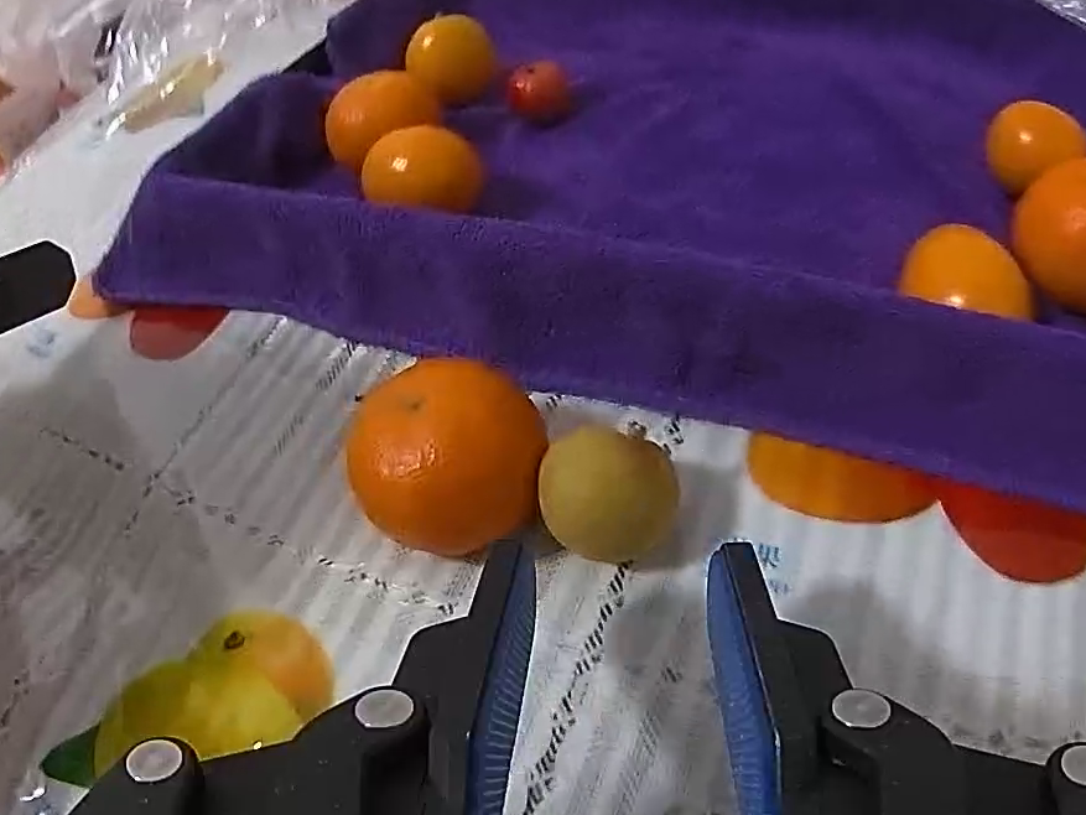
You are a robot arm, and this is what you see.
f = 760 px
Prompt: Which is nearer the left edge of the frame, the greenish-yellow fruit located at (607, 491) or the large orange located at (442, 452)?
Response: the large orange

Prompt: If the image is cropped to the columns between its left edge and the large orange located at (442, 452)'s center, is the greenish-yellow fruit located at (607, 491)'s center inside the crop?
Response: no

